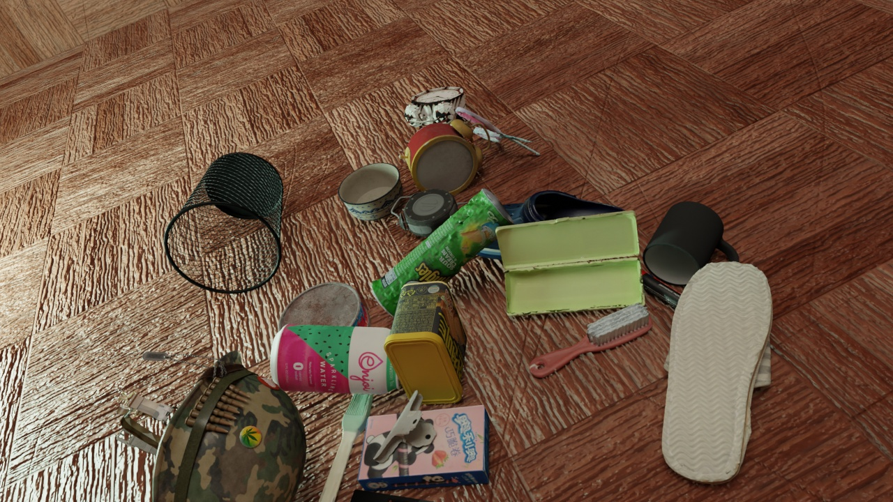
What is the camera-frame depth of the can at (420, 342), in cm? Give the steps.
Opposite edges: (435, 280), (426, 404)
Actual size across the line of sight ≈ 15.9 cm
Size in pixels = √((435 − 426)² + (404 − 280)²) = 124 px
Focal length ≈ 640 px
Distance = focal length × actual size / size in pixels = 640 × 15.9 / 124 = 82.1 cm
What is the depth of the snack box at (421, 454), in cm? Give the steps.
Opposite edges: (362, 454), (488, 444)
Actual size across the line of sight ≈ 15.3 cm
Size in pixels = √((488 − 362)² + (454 − 444)²) = 126 px
Distance = focal length × actual size / size in pixels = 640 × 15.3 / 126 = 77.7 cm
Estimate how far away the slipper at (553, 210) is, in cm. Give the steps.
Opposite edges: (480, 256), (609, 204)
Actual size across the line of sight ≈ 20.8 cm
Size in pixels = √((609 − 480)² + (256 − 204)²) = 139 px
Distance = focal length × actual size / size in pixels = 640 × 20.8 / 139 = 95.8 cm
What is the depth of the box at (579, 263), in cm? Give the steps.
Opposite edges: (503, 271), (639, 254)
Actual size across the line of sight ≈ 18.6 cm
Size in pixels = √((639 − 503)² + (271 − 254)²) = 137 px
Distance = focal length × actual size / size in pixels = 640 × 18.6 / 137 = 86.9 cm
